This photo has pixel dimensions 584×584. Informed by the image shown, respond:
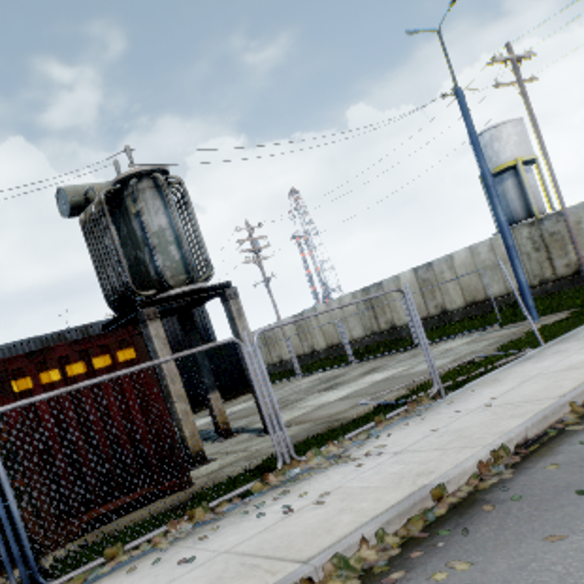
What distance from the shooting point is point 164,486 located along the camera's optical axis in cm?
988

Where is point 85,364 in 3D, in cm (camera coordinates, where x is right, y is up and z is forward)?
(-341, -125, 966)

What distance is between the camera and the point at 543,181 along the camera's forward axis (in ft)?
161

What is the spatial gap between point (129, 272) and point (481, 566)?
33.8 feet

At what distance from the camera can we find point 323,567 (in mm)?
4910

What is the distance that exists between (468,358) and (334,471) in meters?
8.23

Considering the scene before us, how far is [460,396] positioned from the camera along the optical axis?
34.9ft

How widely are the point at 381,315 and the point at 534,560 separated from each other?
32185 mm

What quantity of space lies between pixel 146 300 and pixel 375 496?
7678 mm

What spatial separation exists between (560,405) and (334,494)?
127 inches

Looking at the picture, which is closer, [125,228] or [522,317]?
[125,228]

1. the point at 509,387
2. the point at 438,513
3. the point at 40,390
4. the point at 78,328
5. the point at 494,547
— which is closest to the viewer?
the point at 494,547

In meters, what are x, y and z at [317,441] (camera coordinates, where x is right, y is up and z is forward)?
(0.43, -2.80, 10.79)

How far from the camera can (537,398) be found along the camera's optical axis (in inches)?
336

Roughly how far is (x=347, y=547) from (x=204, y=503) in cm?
288

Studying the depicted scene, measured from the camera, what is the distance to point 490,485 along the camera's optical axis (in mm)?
6134

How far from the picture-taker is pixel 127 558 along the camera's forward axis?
6561 millimetres

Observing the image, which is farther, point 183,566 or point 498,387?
point 498,387

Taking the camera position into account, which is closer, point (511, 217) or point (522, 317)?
point (522, 317)

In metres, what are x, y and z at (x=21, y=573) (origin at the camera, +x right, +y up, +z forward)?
(-2.88, -3.01, 5.96)

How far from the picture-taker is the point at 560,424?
24.7ft

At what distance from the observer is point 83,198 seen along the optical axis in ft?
50.1

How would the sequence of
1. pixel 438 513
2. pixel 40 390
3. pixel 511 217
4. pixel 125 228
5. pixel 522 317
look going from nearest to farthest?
pixel 438 513, pixel 40 390, pixel 125 228, pixel 522 317, pixel 511 217
